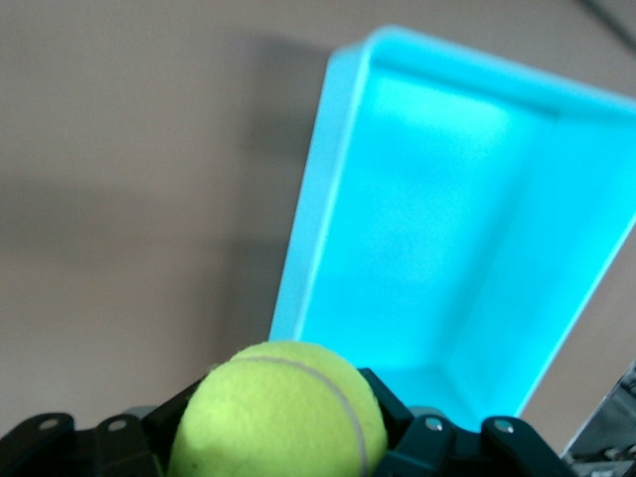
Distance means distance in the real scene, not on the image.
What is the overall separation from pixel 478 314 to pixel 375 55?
0.925 feet

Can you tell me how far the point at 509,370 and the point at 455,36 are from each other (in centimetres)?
30.5

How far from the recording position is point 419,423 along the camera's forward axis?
10.6cm

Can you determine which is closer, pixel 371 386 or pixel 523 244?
pixel 371 386

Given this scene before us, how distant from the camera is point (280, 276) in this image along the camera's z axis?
1.090ft

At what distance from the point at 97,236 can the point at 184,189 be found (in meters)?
0.072

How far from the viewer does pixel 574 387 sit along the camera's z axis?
0.515 meters

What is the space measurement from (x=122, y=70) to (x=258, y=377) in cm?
23.4

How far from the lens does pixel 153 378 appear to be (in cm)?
33.7

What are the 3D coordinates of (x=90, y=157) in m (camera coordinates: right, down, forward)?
(-0.158, -0.057, 0.262)

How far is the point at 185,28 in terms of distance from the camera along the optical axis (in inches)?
9.74

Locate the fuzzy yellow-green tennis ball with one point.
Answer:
[279,413]

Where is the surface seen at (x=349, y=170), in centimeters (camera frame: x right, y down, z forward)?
(2.3, -5.6, 31.0)

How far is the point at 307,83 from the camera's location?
0.279 metres

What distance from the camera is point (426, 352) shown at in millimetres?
423

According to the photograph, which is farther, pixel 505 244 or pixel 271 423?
pixel 505 244

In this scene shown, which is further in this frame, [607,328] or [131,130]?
[607,328]

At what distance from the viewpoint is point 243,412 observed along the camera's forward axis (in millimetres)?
97
